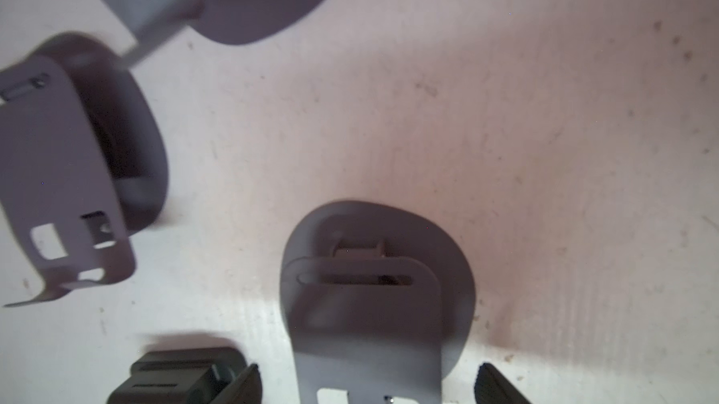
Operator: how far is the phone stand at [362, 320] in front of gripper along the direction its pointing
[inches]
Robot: About 0.5in.
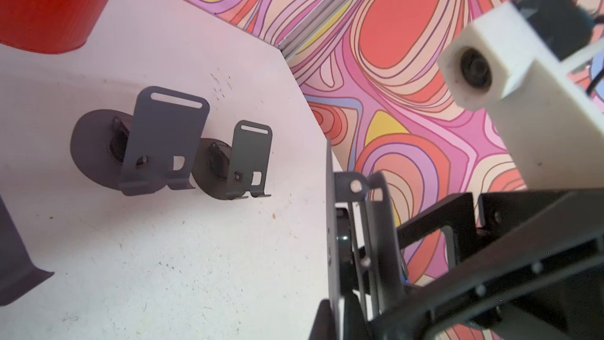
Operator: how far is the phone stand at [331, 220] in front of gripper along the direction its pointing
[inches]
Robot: About 0.9in.
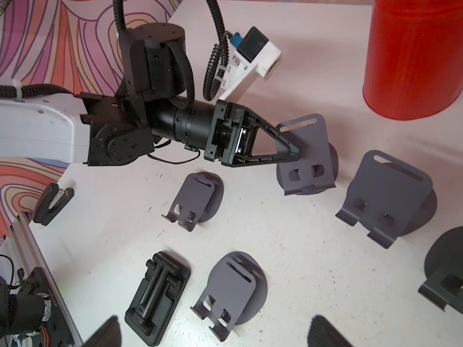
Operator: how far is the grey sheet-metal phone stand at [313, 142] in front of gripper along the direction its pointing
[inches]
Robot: About 8.8in.
